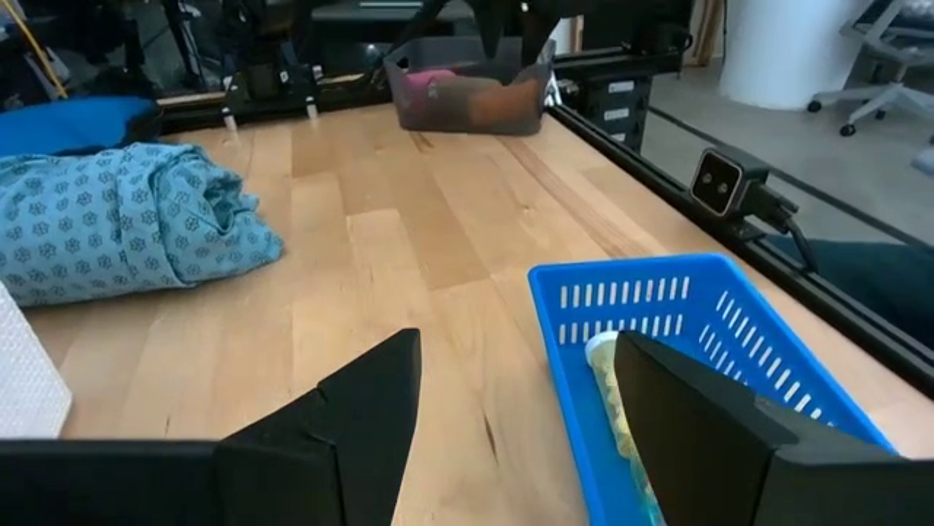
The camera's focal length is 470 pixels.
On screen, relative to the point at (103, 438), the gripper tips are higher.
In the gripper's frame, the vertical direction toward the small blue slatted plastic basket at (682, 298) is down.
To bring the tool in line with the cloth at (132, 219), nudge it left.
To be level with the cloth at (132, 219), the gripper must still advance 22.6 cm.
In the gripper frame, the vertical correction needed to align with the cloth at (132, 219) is 2.7 cm down.
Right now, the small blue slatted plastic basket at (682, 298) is 22.0 cm from the gripper tips.
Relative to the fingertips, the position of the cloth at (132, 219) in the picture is higher.
